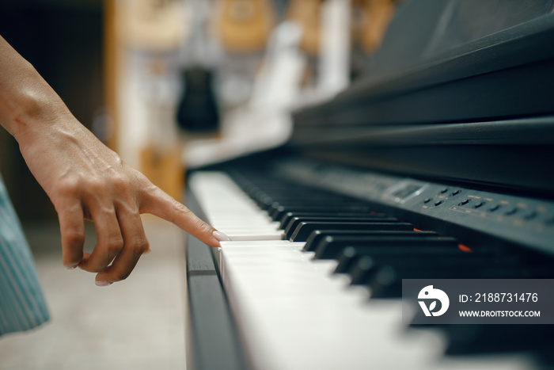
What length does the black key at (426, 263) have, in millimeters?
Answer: 93 millimeters
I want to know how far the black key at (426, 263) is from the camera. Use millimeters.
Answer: 346 millimeters
